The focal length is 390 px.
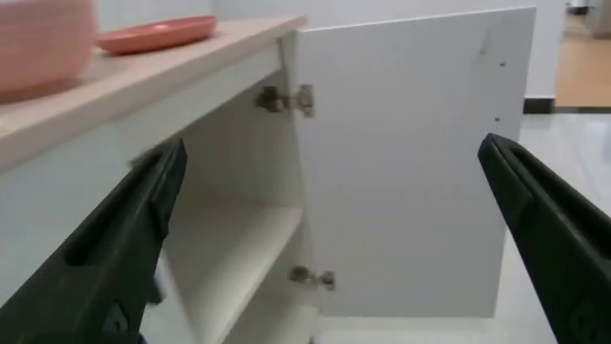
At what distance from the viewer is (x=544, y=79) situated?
163.8 cm

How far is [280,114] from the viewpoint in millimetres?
696

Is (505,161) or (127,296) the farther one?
(505,161)

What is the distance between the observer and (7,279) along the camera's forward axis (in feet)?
0.92

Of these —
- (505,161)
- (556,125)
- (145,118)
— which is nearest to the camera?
(505,161)

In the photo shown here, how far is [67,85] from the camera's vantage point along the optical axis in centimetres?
37.3

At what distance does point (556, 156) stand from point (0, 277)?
5.675 feet

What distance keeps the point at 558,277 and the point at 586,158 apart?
1.73 metres

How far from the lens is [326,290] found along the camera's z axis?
879mm

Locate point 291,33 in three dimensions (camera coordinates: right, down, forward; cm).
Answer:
(-2.4, -22.4, 63.2)

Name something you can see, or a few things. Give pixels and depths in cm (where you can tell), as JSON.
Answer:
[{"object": "plate", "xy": [156, 36]}, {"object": "bowl", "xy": [8, 41], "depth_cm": 30.7}, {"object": "open door", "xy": [416, 157], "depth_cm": 69.9}]

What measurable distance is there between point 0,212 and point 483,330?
980 millimetres

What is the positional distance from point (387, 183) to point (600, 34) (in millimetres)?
3261

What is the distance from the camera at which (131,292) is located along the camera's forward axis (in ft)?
0.29

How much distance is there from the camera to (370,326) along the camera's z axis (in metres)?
0.94

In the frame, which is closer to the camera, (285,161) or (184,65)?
(184,65)

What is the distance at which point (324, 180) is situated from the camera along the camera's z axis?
74.4 cm

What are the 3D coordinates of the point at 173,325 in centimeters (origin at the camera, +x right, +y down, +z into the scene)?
(-15.1, 17.5, 44.0)
